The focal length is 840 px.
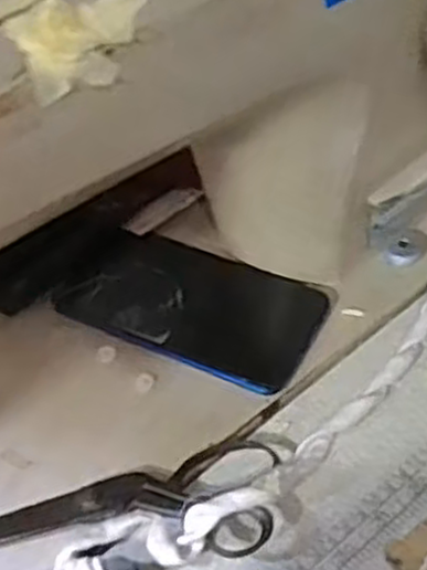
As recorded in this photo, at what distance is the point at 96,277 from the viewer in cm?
51.4

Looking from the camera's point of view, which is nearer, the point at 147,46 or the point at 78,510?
the point at 147,46

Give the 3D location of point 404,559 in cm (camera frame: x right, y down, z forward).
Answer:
(8.9, 12.8, 38.1)

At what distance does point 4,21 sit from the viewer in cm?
31.3

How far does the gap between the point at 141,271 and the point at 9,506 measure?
0.157 meters

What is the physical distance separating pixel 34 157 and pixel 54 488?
19.2 cm

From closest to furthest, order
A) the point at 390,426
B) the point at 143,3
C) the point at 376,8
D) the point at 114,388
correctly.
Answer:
1. the point at 143,3
2. the point at 376,8
3. the point at 390,426
4. the point at 114,388

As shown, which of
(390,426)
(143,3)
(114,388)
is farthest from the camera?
(114,388)

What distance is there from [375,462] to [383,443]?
1.2cm

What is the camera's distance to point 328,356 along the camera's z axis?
46.4cm

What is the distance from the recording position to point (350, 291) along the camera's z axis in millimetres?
486

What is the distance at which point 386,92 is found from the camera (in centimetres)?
42.1

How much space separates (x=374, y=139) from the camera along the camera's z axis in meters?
0.436

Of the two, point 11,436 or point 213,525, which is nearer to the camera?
point 213,525

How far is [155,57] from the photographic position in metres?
0.328

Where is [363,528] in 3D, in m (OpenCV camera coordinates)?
(0.072, 0.117, 0.395)

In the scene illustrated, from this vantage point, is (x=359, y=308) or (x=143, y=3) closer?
(x=143, y=3)

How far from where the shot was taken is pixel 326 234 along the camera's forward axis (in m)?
0.463

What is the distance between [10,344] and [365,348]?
20.8cm

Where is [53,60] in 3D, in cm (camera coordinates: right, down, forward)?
(-5.6, -8.0, 30.8)

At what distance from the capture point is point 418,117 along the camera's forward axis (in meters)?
0.450

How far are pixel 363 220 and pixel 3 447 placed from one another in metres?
0.234

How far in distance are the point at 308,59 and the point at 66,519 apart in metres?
0.250
